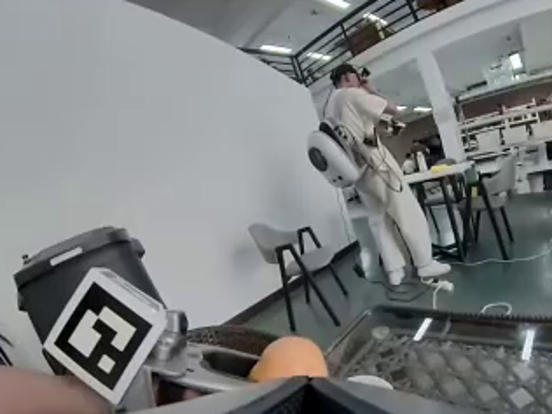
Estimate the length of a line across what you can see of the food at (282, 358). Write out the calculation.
Physical size ≈ 5.5 cm
Endpoints: (257, 361), (323, 354)
Apparent size = sqrt((323 - 257)^2 + (361 - 354)^2) = 66 px
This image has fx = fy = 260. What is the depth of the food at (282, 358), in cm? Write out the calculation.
Distance = focal length * physical size / apparent size = 260 * 5.5 / 66 = 21.7 cm
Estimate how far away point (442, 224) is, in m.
2.942
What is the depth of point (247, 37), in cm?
479.1
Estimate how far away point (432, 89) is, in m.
3.176
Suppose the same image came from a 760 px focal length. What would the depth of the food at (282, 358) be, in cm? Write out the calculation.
Distance = focal length * physical size / apparent size = 760 * 5.5 / 66 = 63.3 cm
